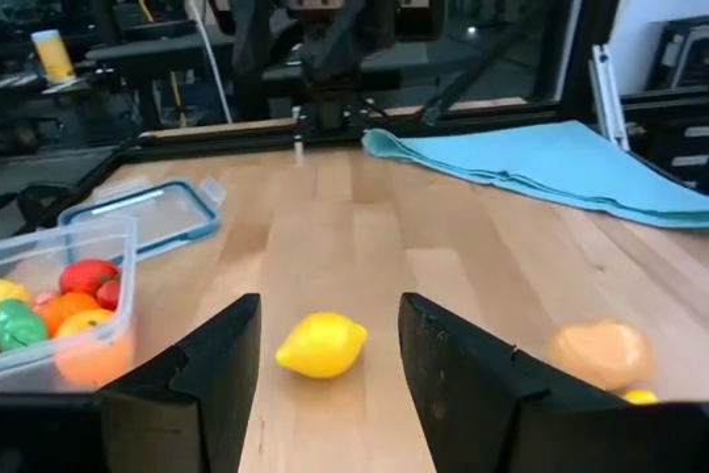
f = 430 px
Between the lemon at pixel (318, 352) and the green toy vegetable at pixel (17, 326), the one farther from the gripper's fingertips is the green toy vegetable.
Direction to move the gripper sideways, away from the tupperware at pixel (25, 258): right.
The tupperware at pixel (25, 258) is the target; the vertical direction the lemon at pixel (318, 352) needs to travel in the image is up.
